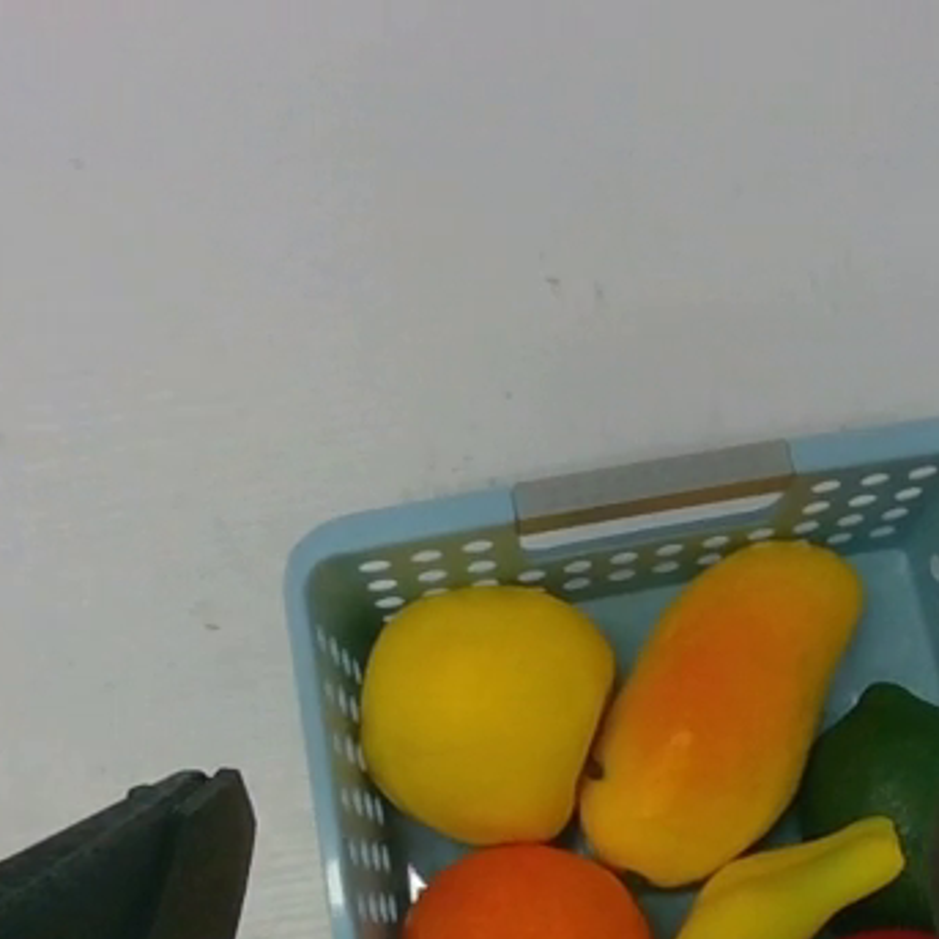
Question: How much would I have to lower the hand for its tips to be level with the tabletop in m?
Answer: 0.246

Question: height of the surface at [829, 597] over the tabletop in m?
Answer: 0.051

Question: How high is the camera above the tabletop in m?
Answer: 0.396

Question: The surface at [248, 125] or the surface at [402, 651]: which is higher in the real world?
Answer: surface at [402, 651]

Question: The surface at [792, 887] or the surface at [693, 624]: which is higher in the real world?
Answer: surface at [792, 887]

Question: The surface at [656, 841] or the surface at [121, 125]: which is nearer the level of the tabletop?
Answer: surface at [121, 125]

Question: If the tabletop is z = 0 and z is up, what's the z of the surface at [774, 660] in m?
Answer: 0.056

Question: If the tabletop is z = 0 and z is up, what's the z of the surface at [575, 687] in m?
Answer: 0.063

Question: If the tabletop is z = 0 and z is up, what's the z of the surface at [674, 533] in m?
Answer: 0.050

